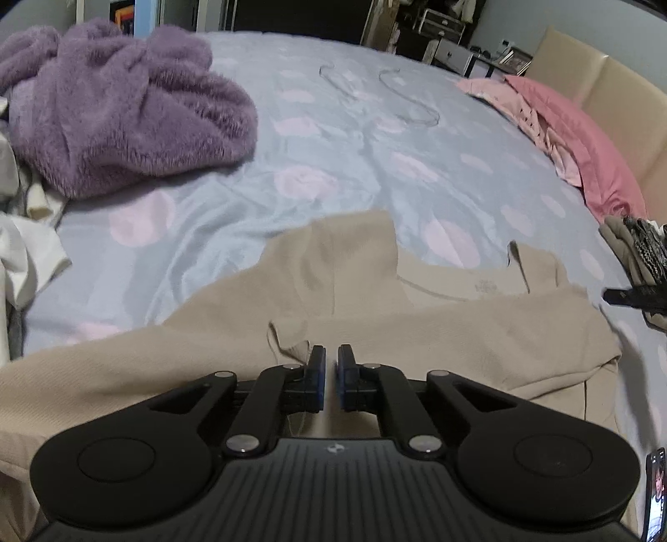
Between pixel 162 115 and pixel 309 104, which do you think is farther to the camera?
pixel 309 104

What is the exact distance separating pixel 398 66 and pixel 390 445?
1.186 meters

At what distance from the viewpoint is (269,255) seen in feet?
0.726

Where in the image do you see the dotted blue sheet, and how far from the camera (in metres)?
(367, 167), 0.378 metres

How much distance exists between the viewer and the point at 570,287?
1.021 feet

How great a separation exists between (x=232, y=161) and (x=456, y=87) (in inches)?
40.84

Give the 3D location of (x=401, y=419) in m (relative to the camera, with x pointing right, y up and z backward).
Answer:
(0.016, -0.035, -0.071)

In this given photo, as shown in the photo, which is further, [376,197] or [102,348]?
[376,197]

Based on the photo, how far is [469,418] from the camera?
67 mm

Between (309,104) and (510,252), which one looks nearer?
(510,252)

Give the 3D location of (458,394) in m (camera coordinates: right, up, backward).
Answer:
(0.036, -0.033, -0.080)

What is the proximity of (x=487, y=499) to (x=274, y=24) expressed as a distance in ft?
7.753

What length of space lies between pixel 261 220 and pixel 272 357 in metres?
0.142

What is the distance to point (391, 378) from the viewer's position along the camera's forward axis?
9.9cm

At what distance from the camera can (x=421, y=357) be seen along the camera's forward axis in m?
0.202

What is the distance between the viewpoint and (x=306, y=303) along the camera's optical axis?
21.5 centimetres

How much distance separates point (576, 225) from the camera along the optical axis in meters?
0.487

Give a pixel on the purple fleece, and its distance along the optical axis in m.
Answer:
(121,113), 0.201 m

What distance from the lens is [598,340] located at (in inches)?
10.61
